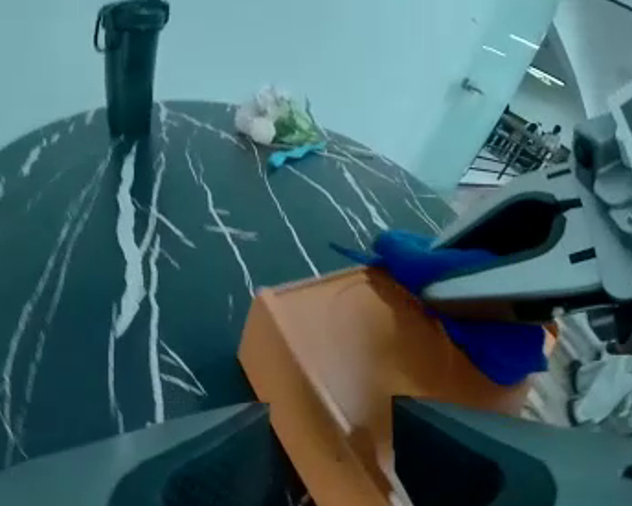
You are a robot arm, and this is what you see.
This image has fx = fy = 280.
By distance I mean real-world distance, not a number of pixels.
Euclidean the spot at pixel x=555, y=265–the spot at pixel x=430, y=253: 2.9 inches.
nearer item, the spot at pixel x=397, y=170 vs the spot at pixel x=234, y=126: The spot at pixel x=234, y=126.
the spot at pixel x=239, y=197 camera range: 13.3 inches.
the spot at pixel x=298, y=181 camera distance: 16.2 inches.
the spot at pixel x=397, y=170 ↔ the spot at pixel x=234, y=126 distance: 14.1 inches.
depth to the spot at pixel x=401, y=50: 50.6 inches.
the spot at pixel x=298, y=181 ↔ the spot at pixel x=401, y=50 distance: 55.5 inches.
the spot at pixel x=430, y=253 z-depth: 6.5 inches.
